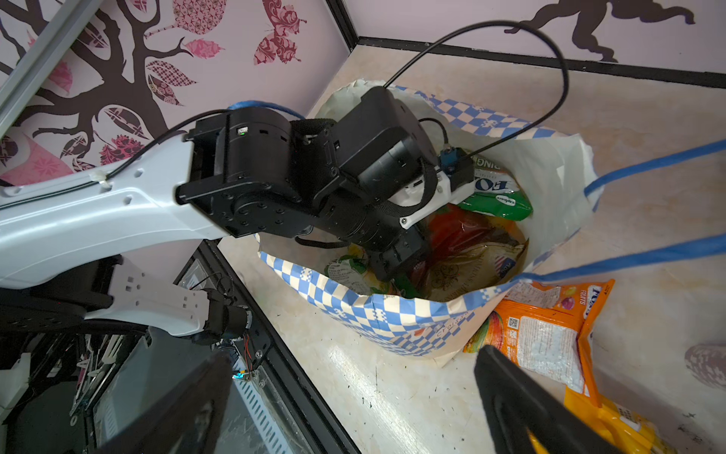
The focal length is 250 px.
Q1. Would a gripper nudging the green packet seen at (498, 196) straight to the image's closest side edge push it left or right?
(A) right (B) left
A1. A

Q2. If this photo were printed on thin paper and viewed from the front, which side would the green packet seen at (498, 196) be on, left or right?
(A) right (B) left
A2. A

